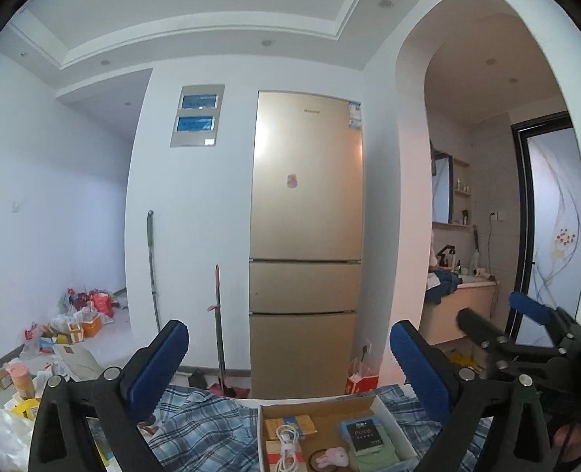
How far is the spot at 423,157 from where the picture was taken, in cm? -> 121.4 cm
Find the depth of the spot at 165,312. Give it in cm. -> 146.5 cm
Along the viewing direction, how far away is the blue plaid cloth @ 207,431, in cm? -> 28.7 cm
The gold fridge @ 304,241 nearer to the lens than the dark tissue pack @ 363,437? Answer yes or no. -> no
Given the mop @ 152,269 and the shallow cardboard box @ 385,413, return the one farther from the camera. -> the mop
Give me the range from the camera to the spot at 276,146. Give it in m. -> 1.035 m
